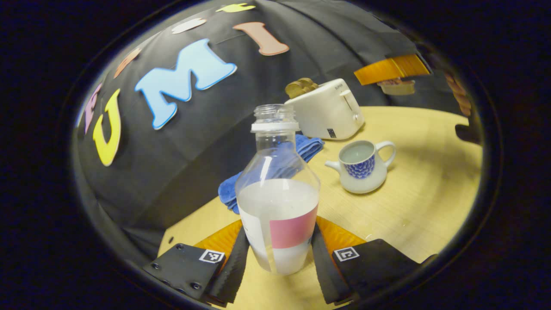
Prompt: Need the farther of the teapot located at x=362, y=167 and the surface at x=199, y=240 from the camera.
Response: The surface at x=199, y=240.

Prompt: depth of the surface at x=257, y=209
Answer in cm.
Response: ~8.1 centimetres.

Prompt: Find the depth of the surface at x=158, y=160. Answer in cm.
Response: ~37.5 centimetres.

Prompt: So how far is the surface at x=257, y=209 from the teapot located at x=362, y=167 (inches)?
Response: ~6.6 inches.

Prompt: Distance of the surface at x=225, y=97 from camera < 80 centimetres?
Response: Yes.

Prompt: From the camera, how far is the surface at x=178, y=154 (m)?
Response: ~0.392 metres.

